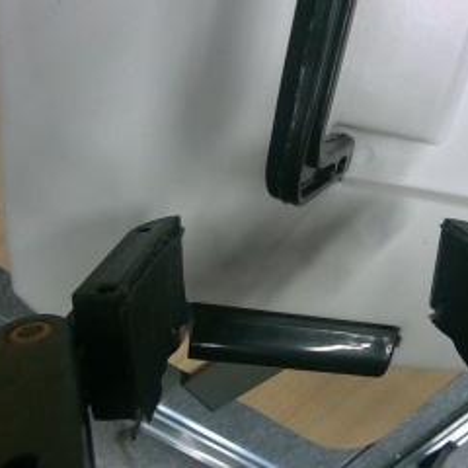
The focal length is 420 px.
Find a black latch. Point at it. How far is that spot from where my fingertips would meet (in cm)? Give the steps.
Where the fingertips would meet: at (307, 262), depth ≈ 11.4 cm
Black latch: at (293, 342), depth ≈ 13.4 cm
Ahead = object depth − fingertip depth = 13.4 − 11.4 = 2.0 cm
Right of the fingertips ≈ -0.3 cm
Down from the fingertips ≈ 2.7 cm
Total distance = √(ahead² + right² + down²) = √(2.0² + (-0.3)² + 2.7²) = 3.4 cm
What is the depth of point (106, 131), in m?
0.108
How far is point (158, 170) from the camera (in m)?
0.114
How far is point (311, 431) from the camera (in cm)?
19.1
